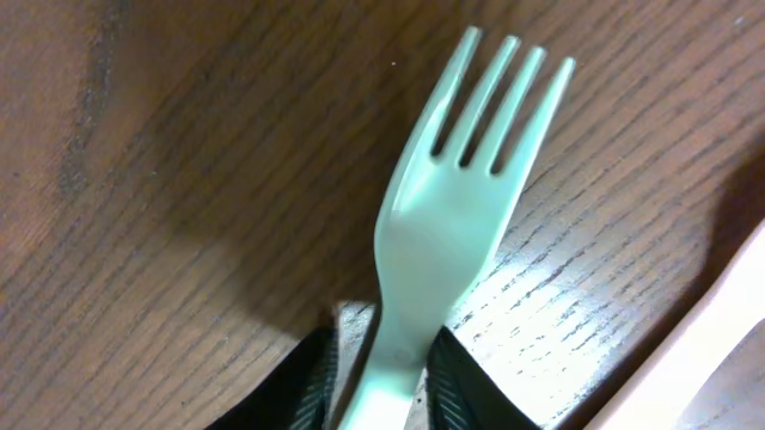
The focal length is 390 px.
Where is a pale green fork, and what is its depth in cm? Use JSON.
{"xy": [460, 203], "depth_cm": 7.7}
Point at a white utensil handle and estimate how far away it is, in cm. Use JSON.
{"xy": [705, 335], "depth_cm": 9.2}
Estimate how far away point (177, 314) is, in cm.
9.7
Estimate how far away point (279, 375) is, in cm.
7.1
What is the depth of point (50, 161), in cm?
8.4
